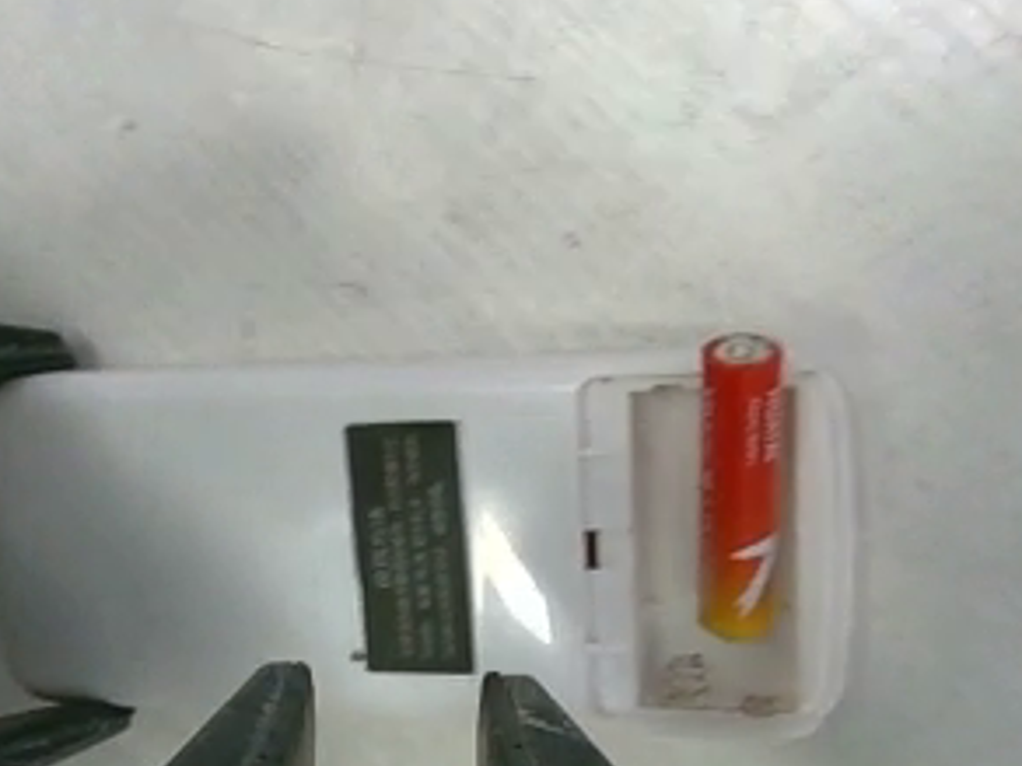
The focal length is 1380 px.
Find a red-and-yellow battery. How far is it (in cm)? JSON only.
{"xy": [747, 407], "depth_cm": 17.2}
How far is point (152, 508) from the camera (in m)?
0.21
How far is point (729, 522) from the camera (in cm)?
17.9
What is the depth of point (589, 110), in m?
0.19
